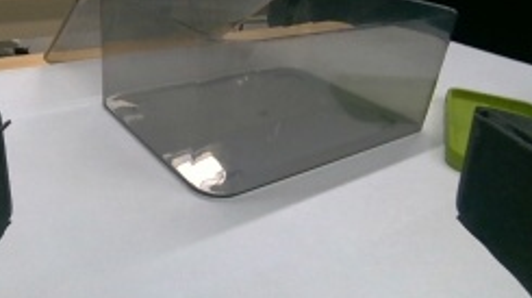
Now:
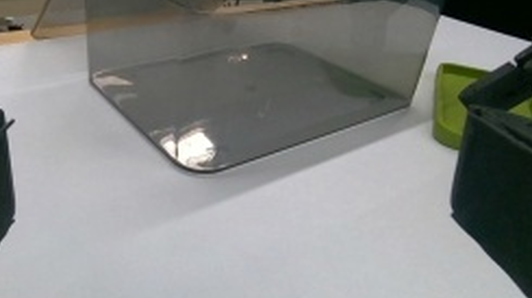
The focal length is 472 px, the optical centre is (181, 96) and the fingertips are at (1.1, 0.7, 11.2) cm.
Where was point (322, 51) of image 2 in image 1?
[333, 76]
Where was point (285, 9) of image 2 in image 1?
[300, 36]
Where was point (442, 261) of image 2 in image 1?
[460, 287]
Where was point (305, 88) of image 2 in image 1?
[316, 112]
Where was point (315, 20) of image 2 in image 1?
[328, 46]
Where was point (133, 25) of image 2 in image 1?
[150, 50]
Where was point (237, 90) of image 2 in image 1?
[250, 114]
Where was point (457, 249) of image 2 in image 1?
[474, 275]
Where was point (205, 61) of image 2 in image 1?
[221, 85]
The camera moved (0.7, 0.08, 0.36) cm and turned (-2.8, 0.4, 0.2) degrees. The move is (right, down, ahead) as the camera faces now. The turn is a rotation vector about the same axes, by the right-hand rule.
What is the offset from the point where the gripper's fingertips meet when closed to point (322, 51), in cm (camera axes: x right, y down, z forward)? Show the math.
Same point in image 1: (333, 76)
Lens distortion: small
Corrected for the turn = (333, 76) rotated by (2.8, -0.4, -0.2) degrees = (330, 52)
Parallax in x = 330 - 322 = 8 px, too small to triangulate
Depth by eye ≈ 28.2 cm
Right of the camera = (x - centre x) * depth / focal length = (322 - 181) * 28.2 / 472 = 8.4 cm
Down from the camera = (y - centre y) * depth / focal length = (51 - 96) * 28.2 / 472 = -2.7 cm
Offset = (right, down, depth) - fingertips = (8.4, -2.7, 28.2) - (1.1, 0.7, 11.2) = (7.3, -3.4, 17.0) cm
Between the fingers? no
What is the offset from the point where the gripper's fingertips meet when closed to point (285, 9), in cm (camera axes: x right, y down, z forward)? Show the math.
Same point in image 1: (300, 36)
Lens distortion: small
Corrected for the turn = (300, 36) rotated by (2.8, -0.4, -0.2) degrees = (297, 12)
Parallax in x = 297 - 285 = 12 px
Pixels from centre = 297 - 181 = 116 px
Depth = (focal length * move right - pixels from centre * move ahead) / parallax = (472 * 0.7 - 116 * 0.36) / 12 = (330.4 - 41.76) / 12 = 288.64 / 12 = 24.1 cm
Right of the camera = (x - centre x) * depth / focal length = (285 - 181) * 24.1 / 472 = 5.3 cm
Down from the camera = (y - centre y) * depth / focal length = (9 - 96) * 24.1 / 472 = -4.4 cm
Offset = (right, down, depth) - fingertips = (5.3, -4.4, 24.1) - (1.1, 0.7, 11.2) = (4.2, -5.1, 12.9) cm
Between the fingers? no
